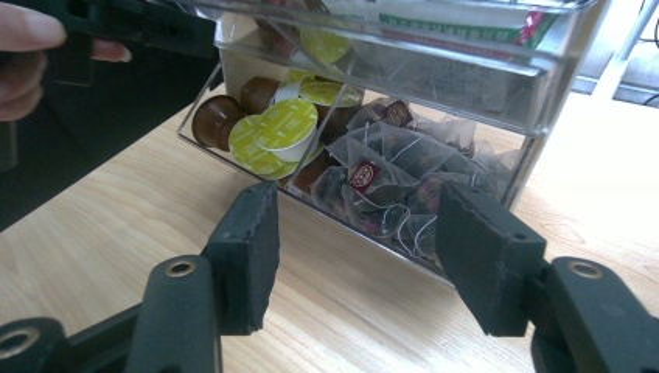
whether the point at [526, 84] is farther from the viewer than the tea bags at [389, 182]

no

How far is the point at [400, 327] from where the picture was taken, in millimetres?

It's about 238 millimetres away.

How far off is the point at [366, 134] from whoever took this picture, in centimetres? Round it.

Around 25 centimetres.

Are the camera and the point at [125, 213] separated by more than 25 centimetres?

yes

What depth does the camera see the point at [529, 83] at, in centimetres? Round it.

I'd say 16 centimetres.

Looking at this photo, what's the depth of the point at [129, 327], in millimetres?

The camera is 61 millimetres from the point at [129, 327].

